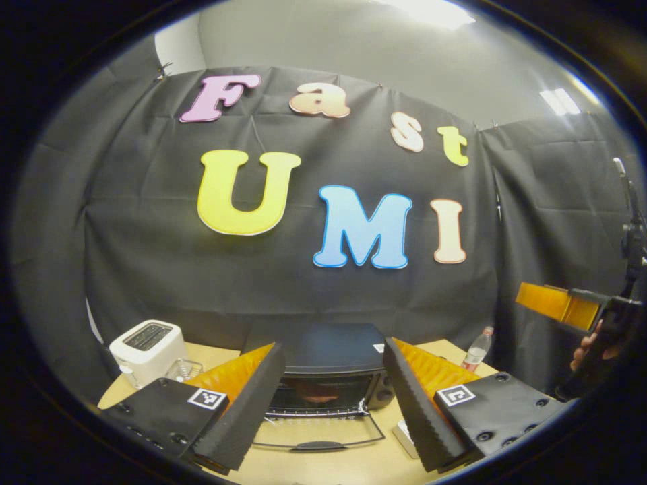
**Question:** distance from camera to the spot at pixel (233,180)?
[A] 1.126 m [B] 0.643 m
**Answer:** [B]

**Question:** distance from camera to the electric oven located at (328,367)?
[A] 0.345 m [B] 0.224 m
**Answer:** [A]

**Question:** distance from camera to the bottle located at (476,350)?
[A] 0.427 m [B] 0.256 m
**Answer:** [A]

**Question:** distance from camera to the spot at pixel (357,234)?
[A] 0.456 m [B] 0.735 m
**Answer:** [B]

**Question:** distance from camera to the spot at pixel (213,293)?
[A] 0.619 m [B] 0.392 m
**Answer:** [A]

